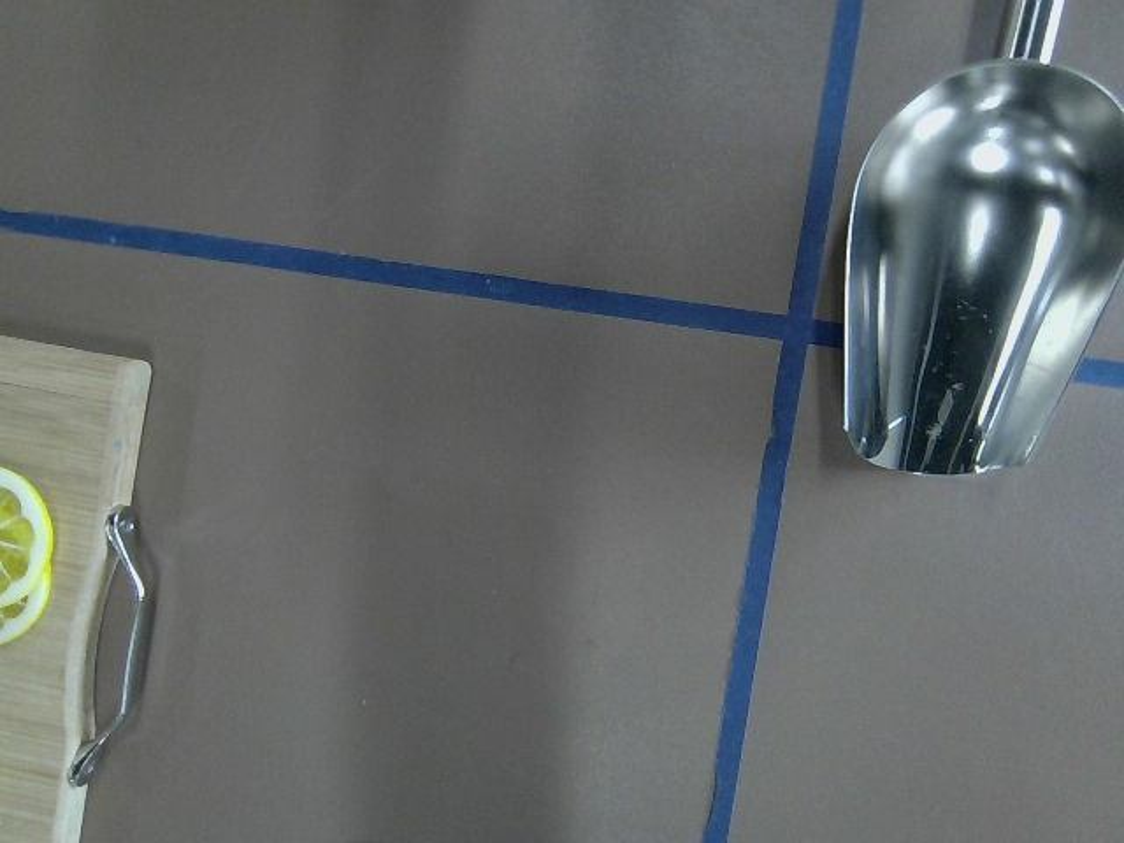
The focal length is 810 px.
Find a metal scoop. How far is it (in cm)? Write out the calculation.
Location: (966, 262)
Opposite edges: (983, 62), (983, 473)
Size in the image = 473 - 62 = 411 px
Physical size ~ 14.4 cm
Distance from the camera = focal length * physical size / size in the image = 810 * 14.4 / 411 = 28.4 cm
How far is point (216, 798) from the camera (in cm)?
34.6
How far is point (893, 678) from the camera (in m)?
0.324
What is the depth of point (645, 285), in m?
0.328
